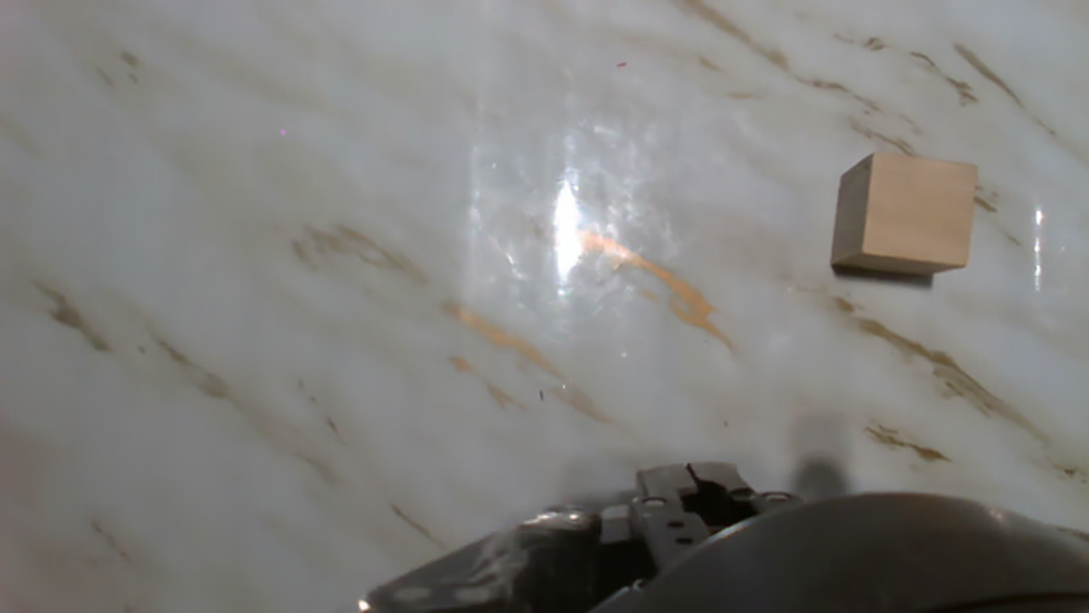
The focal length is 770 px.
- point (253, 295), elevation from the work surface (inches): 0
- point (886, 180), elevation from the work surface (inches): 2
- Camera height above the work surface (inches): 16
